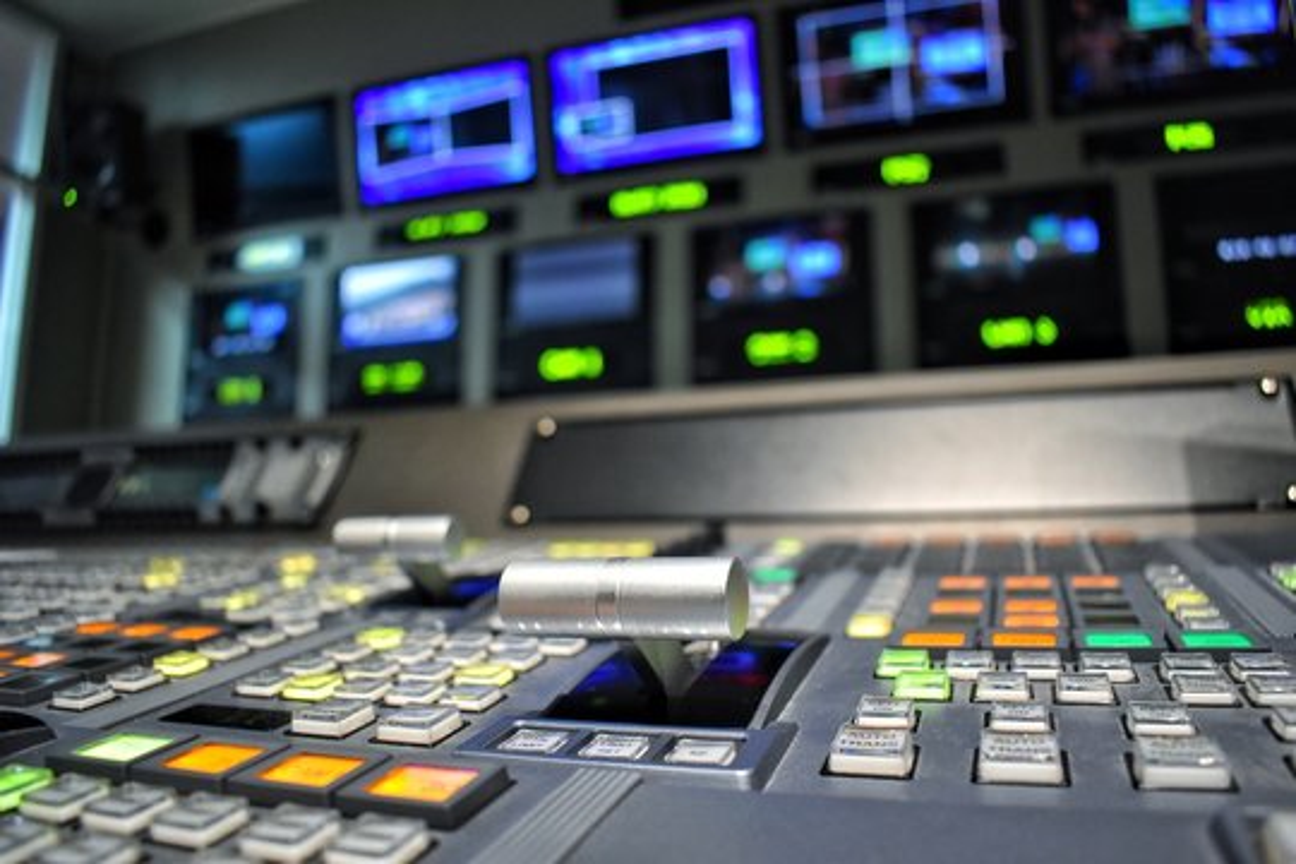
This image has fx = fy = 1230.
Guess how far the green button @ column 126, row 747 is from the lens. Answer in centimeters.
24.1
